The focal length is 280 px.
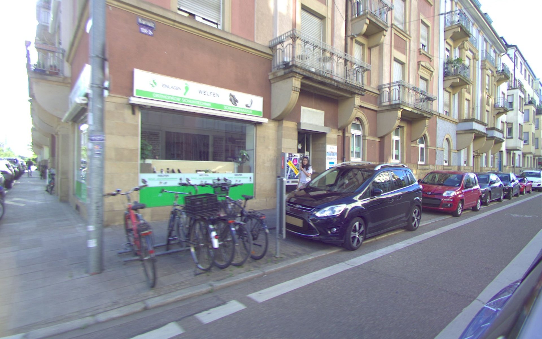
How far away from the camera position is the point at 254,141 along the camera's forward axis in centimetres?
891

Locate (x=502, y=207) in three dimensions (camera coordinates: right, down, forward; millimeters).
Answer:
(9740, 1645, 11588)

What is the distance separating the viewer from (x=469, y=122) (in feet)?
68.7

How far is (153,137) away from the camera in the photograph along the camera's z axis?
35.6 feet

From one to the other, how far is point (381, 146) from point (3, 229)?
13.9 meters

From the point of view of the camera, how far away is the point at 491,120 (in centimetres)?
2706

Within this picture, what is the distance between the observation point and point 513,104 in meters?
33.1

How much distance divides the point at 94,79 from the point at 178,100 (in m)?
3.30

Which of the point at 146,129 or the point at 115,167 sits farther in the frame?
the point at 146,129

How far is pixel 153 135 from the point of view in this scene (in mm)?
10844

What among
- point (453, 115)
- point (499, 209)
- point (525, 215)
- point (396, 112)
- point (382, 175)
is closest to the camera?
point (382, 175)

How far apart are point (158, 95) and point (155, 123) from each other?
14.7 feet

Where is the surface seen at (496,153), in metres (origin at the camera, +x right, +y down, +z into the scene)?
(24.34, -1.33, 29.71)

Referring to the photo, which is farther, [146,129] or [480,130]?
[480,130]

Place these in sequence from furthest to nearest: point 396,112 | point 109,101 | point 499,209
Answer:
point 396,112 > point 499,209 > point 109,101

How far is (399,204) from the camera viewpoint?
6.47m

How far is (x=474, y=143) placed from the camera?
23.2 meters

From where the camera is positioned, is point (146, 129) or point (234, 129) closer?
point (146, 129)

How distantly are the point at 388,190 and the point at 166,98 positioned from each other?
18.7ft

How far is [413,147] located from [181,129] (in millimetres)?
12910

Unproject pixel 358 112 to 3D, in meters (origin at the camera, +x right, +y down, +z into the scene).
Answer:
(4.08, -2.32, 12.57)

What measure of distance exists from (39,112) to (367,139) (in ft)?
48.1

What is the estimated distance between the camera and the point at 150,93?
22.0 feet
